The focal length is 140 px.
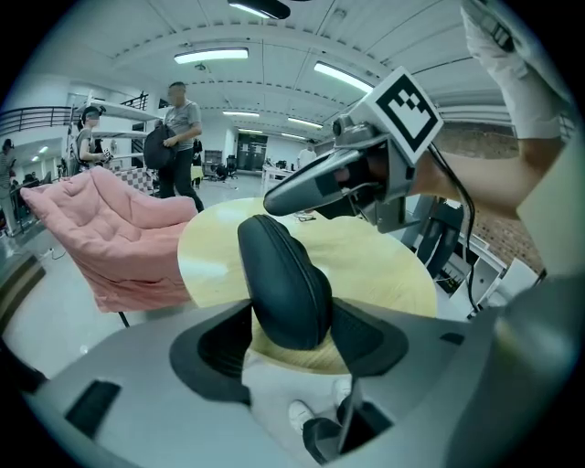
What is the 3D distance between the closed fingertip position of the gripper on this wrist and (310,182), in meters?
0.100

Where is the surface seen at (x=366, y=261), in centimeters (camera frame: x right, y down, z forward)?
(15.2, 5.9, 25.1)

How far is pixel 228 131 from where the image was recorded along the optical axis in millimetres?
4594

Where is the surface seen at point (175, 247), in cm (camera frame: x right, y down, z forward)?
(-39.2, 5.1, 38.8)

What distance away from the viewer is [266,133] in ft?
15.860

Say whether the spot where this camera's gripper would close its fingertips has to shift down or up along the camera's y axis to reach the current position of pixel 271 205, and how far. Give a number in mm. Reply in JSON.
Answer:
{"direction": "up", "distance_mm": 83}

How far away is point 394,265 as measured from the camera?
0.255 m

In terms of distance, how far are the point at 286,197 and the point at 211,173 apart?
6.459 metres

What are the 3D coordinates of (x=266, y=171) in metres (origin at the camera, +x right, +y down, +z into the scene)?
(-0.370, -0.941, 2.003)

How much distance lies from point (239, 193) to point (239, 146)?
281.8 cm

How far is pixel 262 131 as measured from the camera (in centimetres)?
479.1

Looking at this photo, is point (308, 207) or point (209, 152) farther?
point (209, 152)

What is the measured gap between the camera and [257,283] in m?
0.093

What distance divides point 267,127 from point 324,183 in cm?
631.8

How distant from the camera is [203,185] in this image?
4.037m

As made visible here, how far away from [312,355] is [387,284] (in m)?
0.178

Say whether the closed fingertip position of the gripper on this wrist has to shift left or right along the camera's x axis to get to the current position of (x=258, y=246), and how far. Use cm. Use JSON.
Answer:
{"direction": "left", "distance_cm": 3.2}

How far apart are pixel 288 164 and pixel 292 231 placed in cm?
584.2

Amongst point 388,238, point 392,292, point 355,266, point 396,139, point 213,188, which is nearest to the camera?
point 396,139

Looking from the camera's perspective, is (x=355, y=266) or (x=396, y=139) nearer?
(x=396, y=139)

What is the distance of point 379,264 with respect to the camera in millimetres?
249

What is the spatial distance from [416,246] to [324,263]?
3.088 meters

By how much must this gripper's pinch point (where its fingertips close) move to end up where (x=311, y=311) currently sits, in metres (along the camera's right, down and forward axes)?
(0.005, -0.005, -0.032)

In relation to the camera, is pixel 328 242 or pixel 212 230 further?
pixel 328 242

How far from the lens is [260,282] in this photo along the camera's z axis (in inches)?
3.63

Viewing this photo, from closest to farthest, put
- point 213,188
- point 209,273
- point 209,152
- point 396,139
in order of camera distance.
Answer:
point 396,139 → point 209,273 → point 213,188 → point 209,152

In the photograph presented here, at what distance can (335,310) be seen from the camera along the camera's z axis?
0.259ft
